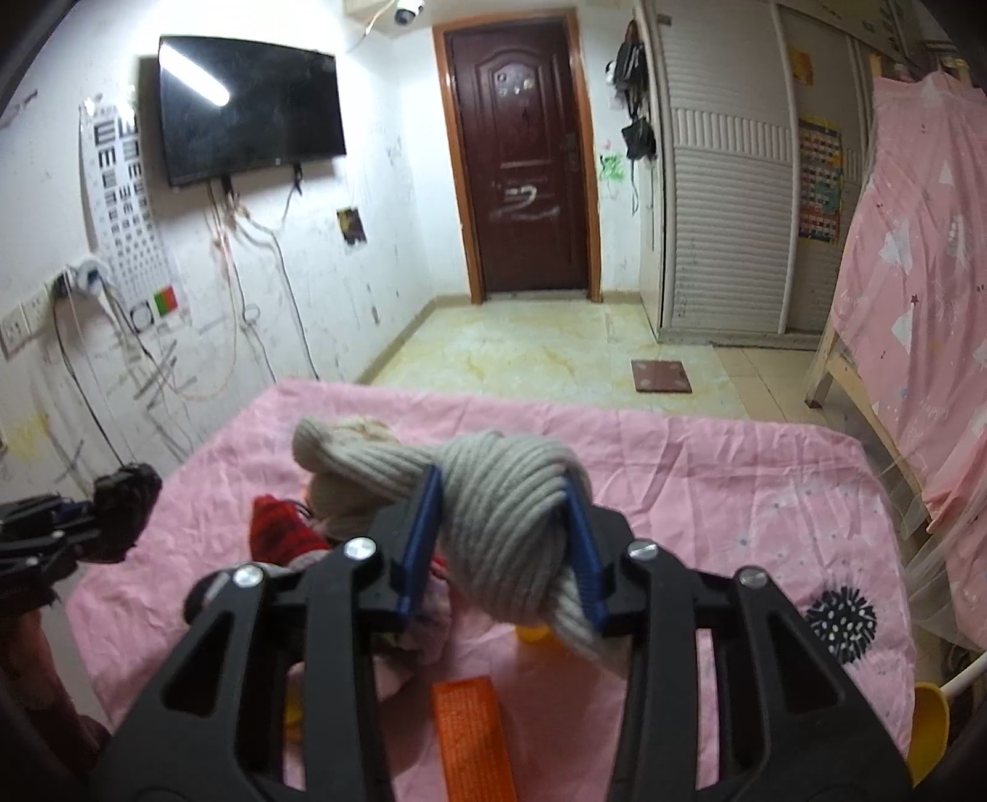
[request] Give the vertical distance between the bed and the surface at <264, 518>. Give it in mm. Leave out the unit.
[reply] 51
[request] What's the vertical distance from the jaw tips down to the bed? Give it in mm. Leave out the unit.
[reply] 78
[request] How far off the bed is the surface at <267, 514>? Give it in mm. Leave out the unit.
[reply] 52
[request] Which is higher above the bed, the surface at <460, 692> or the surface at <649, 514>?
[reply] surface at <460, 692>
